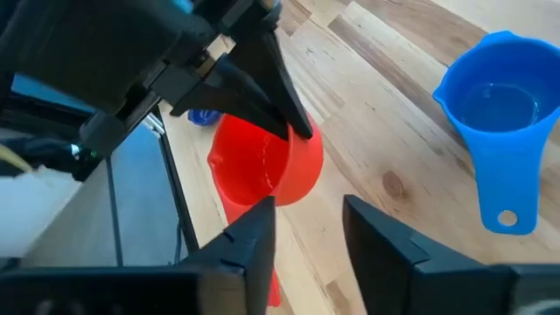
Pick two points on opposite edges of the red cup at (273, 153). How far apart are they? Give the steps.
Actual span ≈ 8.5 cm
Opposite edges: (212, 174), (321, 138)
Apparent span = √((321 - 212)² + (174 - 138)²) = 115 px
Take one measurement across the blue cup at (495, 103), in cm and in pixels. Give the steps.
Actual span ≈ 11.9 cm
Opposite edges: (477, 191), (511, 32)
Apparent span = √((511 - 477)² + (191 - 32)²) = 163 px
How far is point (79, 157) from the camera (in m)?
0.64
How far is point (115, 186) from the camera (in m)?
2.45
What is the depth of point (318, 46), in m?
0.37
